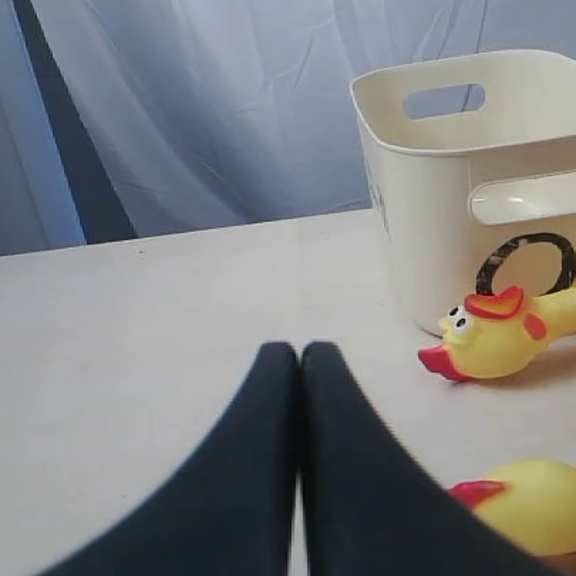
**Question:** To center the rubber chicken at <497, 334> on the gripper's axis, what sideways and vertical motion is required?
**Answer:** 11.8 cm to the right; 14.6 cm down

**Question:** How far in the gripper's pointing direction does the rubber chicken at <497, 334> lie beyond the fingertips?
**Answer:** 26.0 cm

